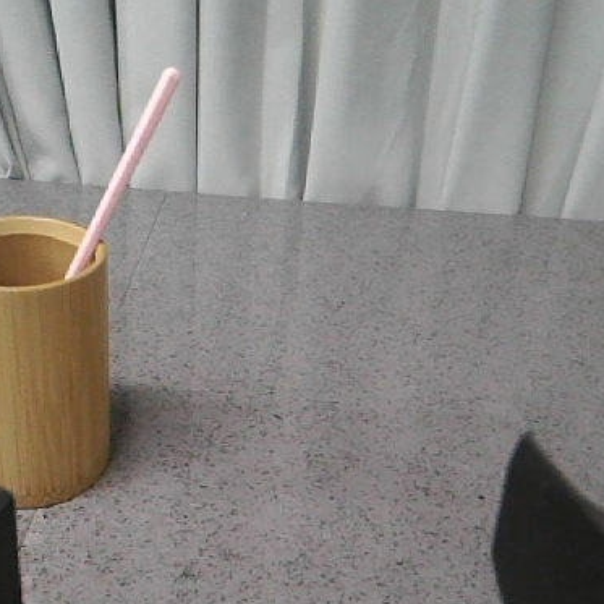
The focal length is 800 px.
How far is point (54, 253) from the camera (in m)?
0.423
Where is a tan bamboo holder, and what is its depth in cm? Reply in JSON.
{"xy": [23, 327], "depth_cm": 36.4}
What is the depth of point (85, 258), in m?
0.394
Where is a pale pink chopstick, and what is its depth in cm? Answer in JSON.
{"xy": [170, 76], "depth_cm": 38.4}
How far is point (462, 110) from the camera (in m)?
0.750
